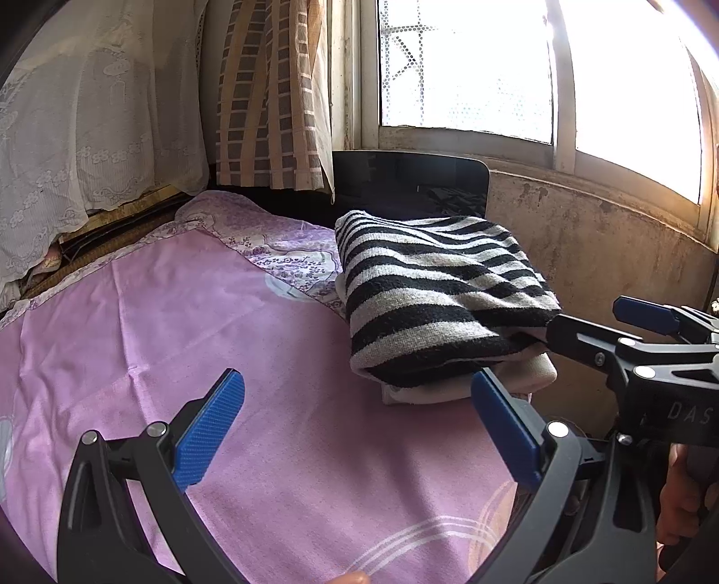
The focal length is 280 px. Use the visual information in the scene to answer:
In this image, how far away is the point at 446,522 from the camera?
0.397 feet

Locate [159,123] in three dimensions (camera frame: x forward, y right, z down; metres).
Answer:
(0.549, -0.594, -0.514)

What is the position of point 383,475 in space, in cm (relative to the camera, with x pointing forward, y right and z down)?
(15.7, 1.7, 12.1)

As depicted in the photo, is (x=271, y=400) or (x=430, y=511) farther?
(x=271, y=400)

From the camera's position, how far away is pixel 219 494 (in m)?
0.132

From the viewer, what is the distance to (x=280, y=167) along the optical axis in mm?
559

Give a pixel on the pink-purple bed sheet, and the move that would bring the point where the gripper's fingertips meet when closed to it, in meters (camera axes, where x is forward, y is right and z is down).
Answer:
[225, 337], offset (0.150, -0.146, 0.013)

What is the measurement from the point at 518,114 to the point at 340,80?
48.6cm

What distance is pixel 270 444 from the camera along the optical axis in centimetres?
17.4

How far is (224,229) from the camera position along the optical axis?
0.561m

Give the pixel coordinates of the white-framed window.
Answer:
[539,90]

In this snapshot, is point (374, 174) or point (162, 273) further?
point (374, 174)

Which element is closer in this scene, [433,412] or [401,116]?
[433,412]

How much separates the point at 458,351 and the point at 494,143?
25.93 inches

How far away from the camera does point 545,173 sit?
0.504 metres

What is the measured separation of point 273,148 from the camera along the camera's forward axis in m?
0.547

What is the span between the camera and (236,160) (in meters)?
0.629

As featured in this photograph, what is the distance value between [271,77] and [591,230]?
799 millimetres

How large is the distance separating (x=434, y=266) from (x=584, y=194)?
20.36 inches
